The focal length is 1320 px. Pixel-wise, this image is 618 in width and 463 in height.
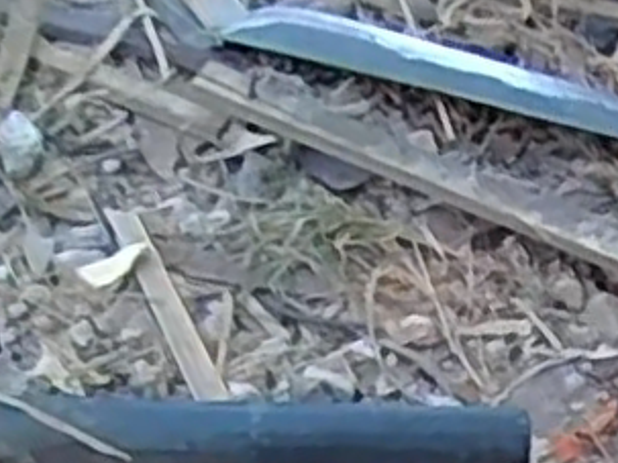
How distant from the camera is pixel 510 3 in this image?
0.704 meters

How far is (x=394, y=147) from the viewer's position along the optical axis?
23.69 inches

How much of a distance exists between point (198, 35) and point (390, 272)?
17.2cm

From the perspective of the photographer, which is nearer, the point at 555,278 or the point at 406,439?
the point at 406,439

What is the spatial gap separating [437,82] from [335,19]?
0.069 meters

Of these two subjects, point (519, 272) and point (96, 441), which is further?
point (519, 272)

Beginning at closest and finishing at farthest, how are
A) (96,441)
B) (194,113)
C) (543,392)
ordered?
(96,441)
(543,392)
(194,113)

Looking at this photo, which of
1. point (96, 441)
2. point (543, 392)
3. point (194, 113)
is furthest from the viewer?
point (194, 113)

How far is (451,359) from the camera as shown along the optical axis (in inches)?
21.05

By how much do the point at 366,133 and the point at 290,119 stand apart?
0.039m

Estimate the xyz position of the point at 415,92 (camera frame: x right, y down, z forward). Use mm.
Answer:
(52, -68, 647)

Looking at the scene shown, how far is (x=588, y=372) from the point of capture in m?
0.536

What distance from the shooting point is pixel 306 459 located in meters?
0.475

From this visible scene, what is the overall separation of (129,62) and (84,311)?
6.62 inches

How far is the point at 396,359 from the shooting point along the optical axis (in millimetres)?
532

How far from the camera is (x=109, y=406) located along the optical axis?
476mm

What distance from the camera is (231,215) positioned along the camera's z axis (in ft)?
1.889

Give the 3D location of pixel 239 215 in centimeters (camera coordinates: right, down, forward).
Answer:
(-3.0, -0.7, 57.6)

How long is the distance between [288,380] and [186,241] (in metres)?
0.088

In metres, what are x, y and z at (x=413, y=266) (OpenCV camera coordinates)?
(0.044, 0.015, 0.561)

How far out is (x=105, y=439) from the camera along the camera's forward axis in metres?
0.465

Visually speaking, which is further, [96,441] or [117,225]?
[117,225]

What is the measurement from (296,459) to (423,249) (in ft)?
0.427
